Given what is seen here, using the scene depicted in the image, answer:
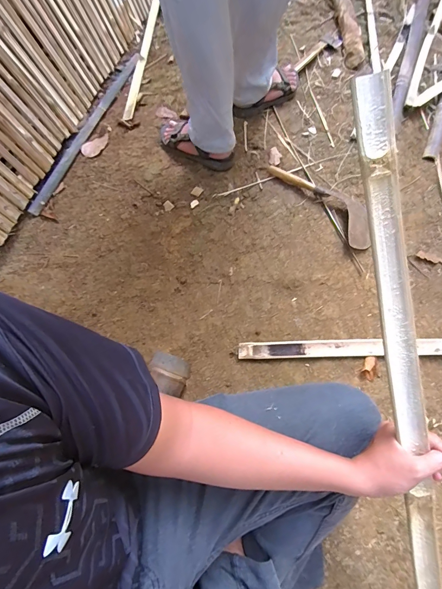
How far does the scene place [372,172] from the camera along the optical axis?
31.8 cm

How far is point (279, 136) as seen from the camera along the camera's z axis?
1.095 meters

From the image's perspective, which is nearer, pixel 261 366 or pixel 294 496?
pixel 294 496

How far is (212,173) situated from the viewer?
1.038 m

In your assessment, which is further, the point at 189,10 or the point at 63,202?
the point at 63,202

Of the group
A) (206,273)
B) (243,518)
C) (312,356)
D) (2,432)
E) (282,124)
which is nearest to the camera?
(2,432)

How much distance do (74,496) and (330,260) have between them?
2.592 ft

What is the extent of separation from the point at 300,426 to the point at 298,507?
120mm

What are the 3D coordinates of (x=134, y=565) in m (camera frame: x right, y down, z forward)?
(-0.094, 0.304, 0.338)

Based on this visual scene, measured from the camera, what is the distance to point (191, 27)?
32.87 inches

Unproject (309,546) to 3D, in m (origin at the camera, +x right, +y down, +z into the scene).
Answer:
(0.137, 0.386, 0.449)

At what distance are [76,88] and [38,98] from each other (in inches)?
7.68

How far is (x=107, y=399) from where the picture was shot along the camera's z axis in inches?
9.91

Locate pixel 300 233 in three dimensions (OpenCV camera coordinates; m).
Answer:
(0.231, -0.167, 0.908)

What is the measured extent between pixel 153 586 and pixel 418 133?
54.66 inches

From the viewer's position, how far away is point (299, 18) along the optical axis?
1430 mm

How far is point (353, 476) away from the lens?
369 millimetres

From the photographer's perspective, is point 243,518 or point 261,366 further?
point 261,366

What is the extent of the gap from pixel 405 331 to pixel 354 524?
1.542 ft

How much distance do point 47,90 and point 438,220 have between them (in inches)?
51.01

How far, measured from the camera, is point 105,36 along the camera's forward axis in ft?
4.233

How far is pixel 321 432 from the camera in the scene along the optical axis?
425 mm

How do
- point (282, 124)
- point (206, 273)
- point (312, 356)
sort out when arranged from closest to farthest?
point (312, 356), point (206, 273), point (282, 124)
